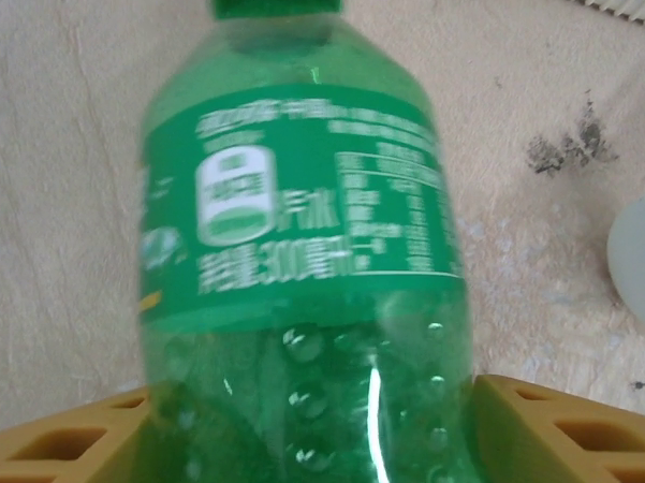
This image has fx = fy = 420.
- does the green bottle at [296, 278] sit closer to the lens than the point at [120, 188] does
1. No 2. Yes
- 2
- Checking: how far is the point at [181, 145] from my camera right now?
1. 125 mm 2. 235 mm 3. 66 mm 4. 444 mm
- 3
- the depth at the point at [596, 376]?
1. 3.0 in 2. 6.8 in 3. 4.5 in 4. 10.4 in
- 3
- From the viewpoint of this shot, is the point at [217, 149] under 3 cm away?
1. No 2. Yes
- 1
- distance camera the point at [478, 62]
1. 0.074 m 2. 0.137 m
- 2
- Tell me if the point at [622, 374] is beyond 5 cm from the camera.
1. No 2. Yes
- 2
